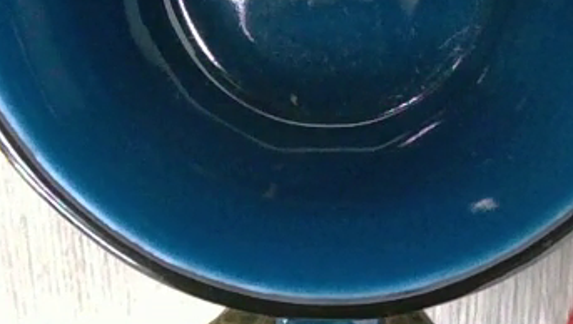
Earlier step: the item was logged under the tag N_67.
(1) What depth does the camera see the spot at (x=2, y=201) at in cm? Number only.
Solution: 21.1
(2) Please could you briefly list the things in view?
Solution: Blue round dish, pale surface, part of the gripper
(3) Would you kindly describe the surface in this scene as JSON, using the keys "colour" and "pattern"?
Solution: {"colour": "pale, whitish grey", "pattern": "wood-like grain"}
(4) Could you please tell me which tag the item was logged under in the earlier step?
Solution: N_67
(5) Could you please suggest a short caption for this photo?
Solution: Close-up looking into a glossy dish
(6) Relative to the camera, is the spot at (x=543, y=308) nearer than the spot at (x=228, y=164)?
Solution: no
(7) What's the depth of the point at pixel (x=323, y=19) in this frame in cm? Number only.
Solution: 15.2
